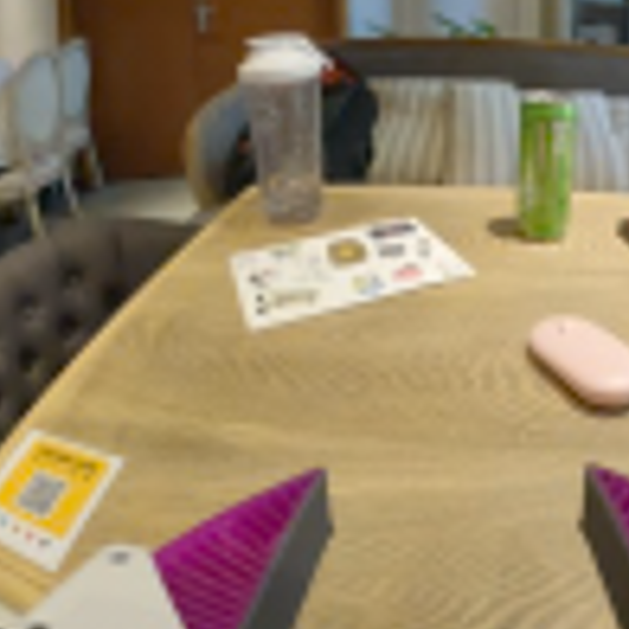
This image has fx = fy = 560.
**Of the wooden table @ (433, 446) and the green bottle @ (542, 163), which has the smaller depth?
A: the wooden table
B: the green bottle**
A

**I'd like the distance from the camera to the yellow book @ (28, 510).
A: 58 cm
B: 32 cm
C: 104 cm**
B

**distance the yellow book @ (28, 510) and the pink mouse @ (587, 356)
A: 40 cm
B: 23 cm**
A

**Tell me how far into the scene the point at (510, 3) sits, measured from the camera.
A: 121 cm
B: 249 cm**
B

**Determine the distance from the wooden table @ (433, 446) to the green bottle @ (542, 163).
A: 32 cm
B: 67 cm
C: 291 cm
D: 139 cm**
A

**What's nearer the camera in this picture, the pink mouse @ (587, 356) or the point at (28, 317)?
A: the point at (28, 317)
B: the pink mouse @ (587, 356)**
B

**What's the 3D distance the point at (510, 3) to the point at (349, 202)?
A: 251 cm
B: 52 cm
C: 87 cm
D: 148 cm**
A

